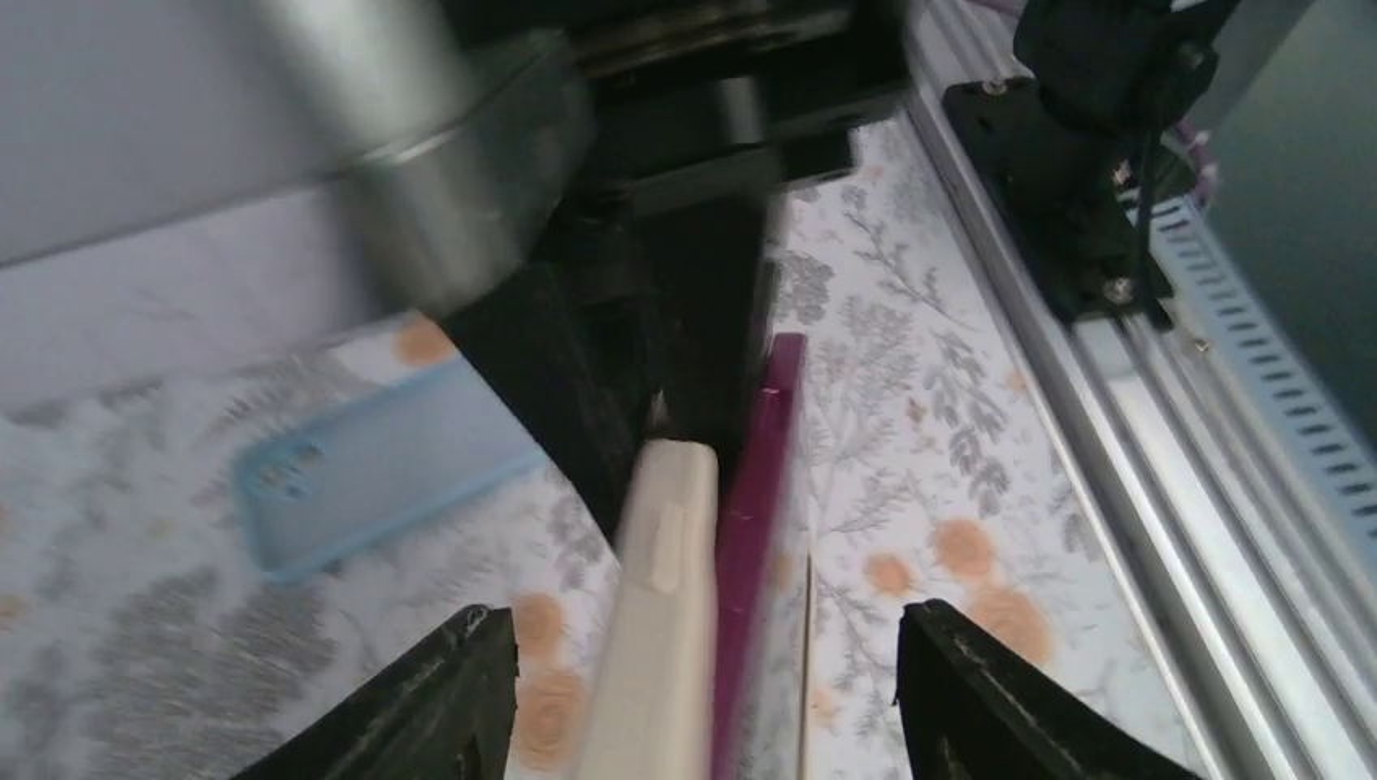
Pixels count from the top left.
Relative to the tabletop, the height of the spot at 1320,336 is 0.0 centimetres.
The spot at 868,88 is 26.0 centimetres above the tabletop.
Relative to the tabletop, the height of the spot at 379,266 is 29.5 centimetres.
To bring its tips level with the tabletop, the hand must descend 22.7 centimetres.
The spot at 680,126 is 26.5 centimetres above the tabletop.
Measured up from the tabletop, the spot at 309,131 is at 30.2 centimetres.
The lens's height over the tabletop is 32.6 centimetres.
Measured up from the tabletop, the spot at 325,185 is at 30.0 centimetres.
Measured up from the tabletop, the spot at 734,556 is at 24.0 centimetres.
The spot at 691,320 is 24.3 centimetres above the tabletop.
